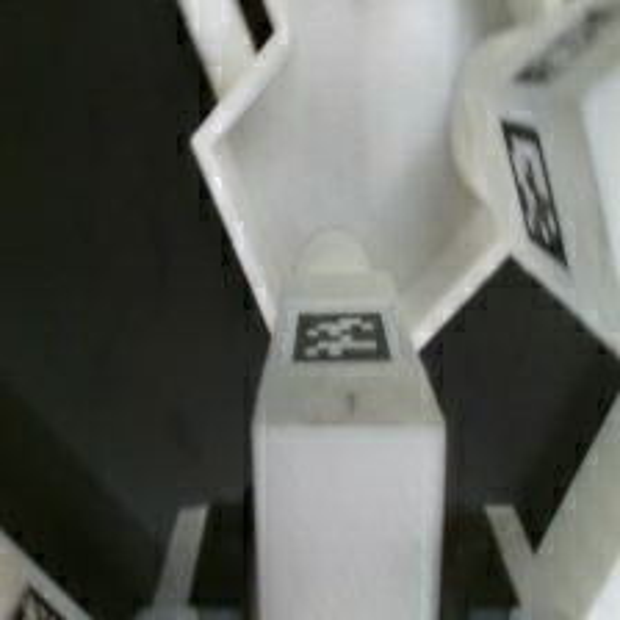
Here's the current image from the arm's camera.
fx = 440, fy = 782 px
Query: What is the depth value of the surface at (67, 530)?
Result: 18.5 centimeters
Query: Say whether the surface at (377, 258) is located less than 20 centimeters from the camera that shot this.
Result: yes
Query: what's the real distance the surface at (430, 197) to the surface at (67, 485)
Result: 15.9 centimeters
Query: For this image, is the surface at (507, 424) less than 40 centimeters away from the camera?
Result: yes
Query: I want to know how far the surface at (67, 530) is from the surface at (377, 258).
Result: 14.4 centimeters
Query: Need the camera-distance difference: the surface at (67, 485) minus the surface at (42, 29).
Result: 2.8 centimeters
